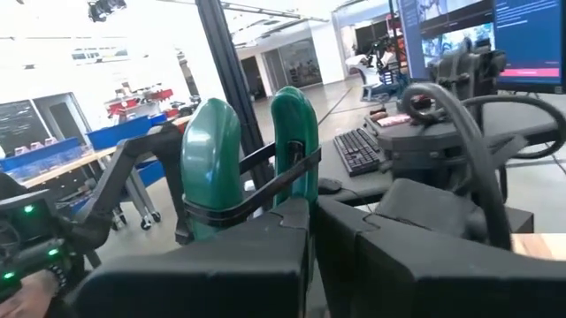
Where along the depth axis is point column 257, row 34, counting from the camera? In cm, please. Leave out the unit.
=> 500.3
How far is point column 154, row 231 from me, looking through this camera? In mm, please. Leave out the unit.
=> 3071
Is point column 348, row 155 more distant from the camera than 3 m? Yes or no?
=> no
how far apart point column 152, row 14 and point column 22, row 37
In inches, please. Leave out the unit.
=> 70.2
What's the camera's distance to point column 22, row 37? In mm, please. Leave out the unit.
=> 4010
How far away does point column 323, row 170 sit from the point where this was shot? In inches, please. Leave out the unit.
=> 40.9
